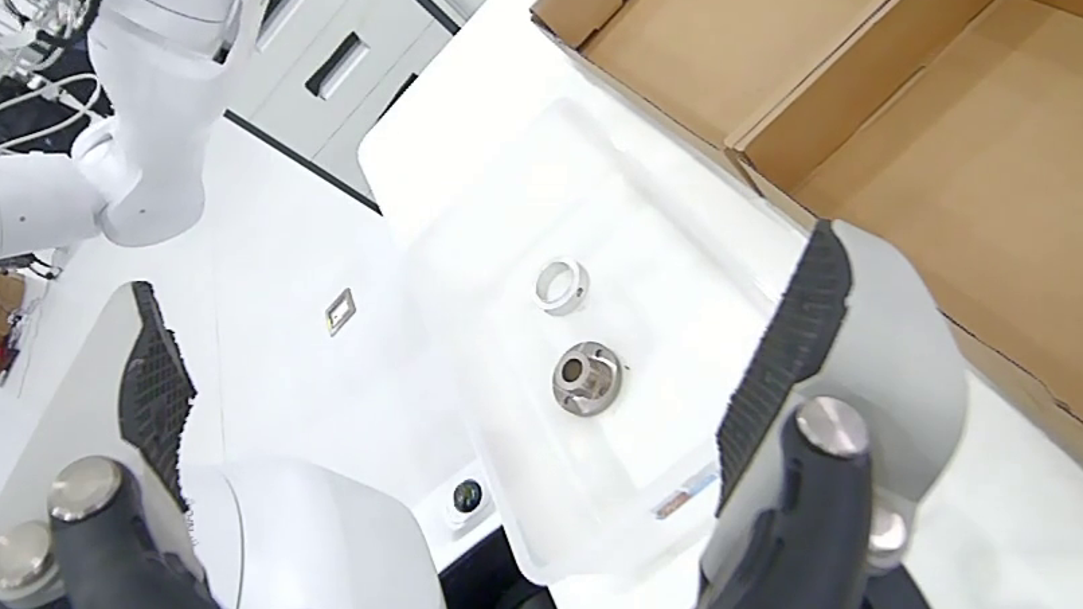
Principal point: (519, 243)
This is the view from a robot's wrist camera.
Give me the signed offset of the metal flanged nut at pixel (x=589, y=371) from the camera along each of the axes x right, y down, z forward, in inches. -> (2.7, 3.5, 18.2)
